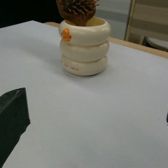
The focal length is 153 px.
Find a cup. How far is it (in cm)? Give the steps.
Pixel: (85, 50)
Endpoints: (59, 46), (108, 46)
Size in pixels = 108 - 59 = 49 px
Physical size ≈ 9.6 cm
Depth = focal length × physical size / size in pixels = 153 × 9.6 / 49 = 30.0 cm
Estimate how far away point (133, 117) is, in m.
0.229
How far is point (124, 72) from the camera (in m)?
0.334
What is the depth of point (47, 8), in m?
1.230
